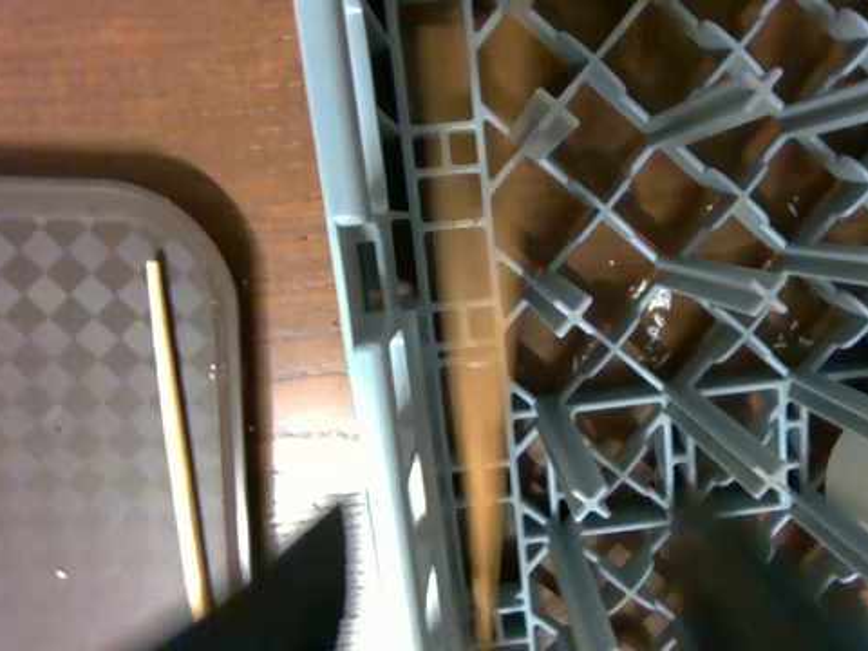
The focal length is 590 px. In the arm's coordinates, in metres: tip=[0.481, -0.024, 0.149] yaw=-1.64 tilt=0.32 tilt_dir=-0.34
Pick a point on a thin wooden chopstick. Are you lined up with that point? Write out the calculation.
Thin wooden chopstick: at (187, 512)
Where the gripper would land: (476, 368)
Offset right in the image ≈ -0.124 m
Offset up in the image ≈ -0.067 m
Image right, in the arm's axes = (cos(yaw), sin(yaw)) = (cos(-1.64), sin(-1.64)) = (-0.069, -0.998)
Image up, in the arm's axes = (-sin(yaw), cos(yaw)) = (0.998, -0.069)
Move = offset right × image right + offset up × image up = -0.124 × (-0.069, -0.998) + (-0.067) × (0.998, -0.069) = (-0.058, 0.128) m
New position = tip + move = (0.481, -0.024) + (-0.058, 0.128) = (0.423, 0.104) m
Distance to move = √((-0.058)² + 0.128²) = 0.141 m
Lined up (within 0.02 m)? 0.141 ≥ 0.02, so no
